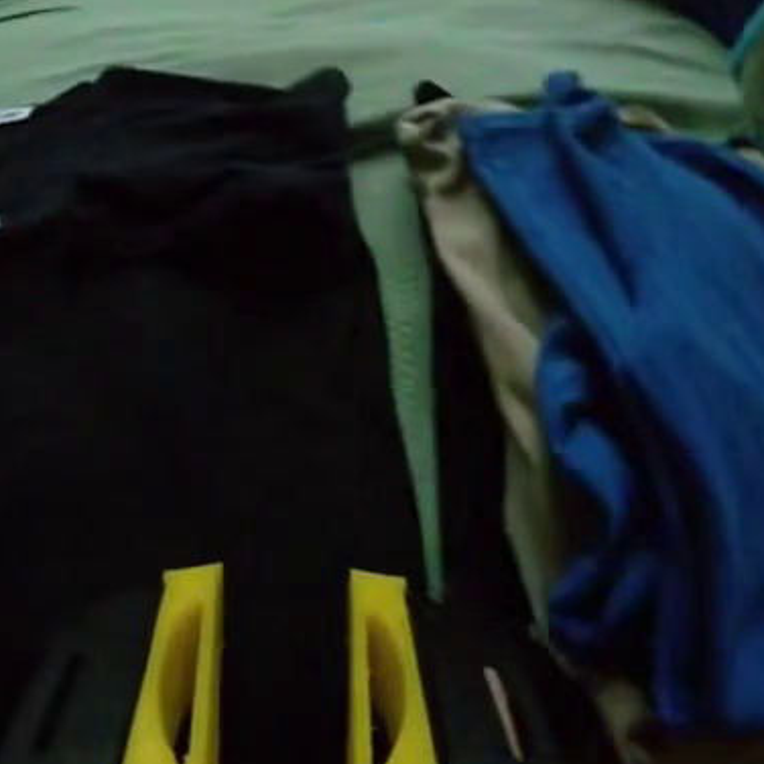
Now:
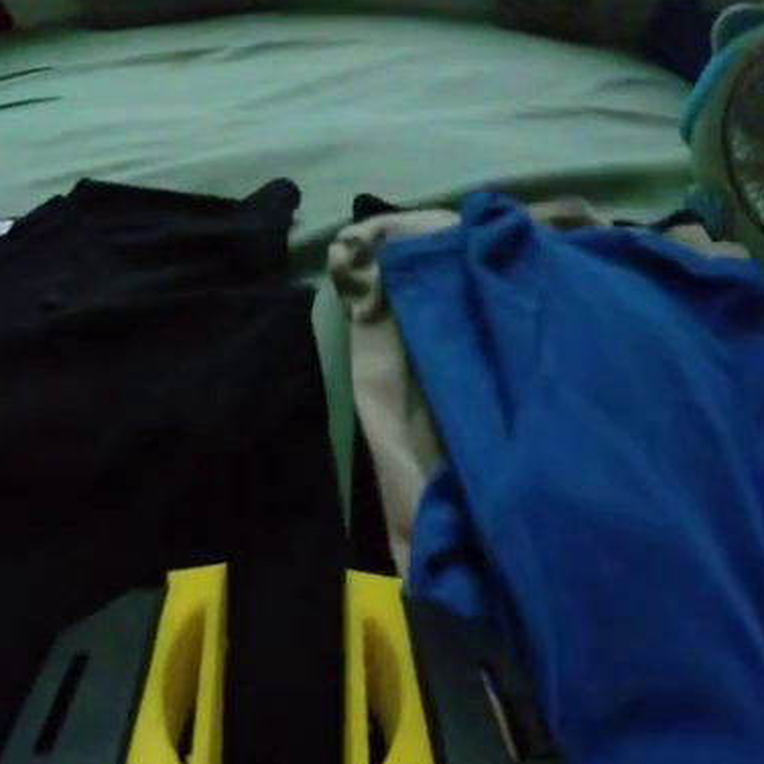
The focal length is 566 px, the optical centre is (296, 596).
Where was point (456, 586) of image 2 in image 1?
[590, 443]
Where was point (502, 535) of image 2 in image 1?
[651, 383]
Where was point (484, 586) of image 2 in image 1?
[621, 445]
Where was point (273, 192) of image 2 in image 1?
[321, 81]
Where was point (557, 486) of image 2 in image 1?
[691, 346]
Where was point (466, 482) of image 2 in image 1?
[596, 334]
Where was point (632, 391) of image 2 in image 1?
[729, 281]
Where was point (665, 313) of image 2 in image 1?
[743, 220]
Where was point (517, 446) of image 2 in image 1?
[644, 303]
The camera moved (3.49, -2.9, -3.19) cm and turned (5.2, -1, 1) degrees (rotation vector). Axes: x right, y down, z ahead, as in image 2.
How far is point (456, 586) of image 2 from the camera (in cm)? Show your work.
Same point in image 1: (590, 443)
Lens distortion: too large to triangulate
Depth by eye ~ 18.1 cm
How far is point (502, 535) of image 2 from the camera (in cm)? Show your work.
Same point in image 1: (651, 383)
Lens distortion: too large to triangulate
Depth by eye ~ 16.6 cm
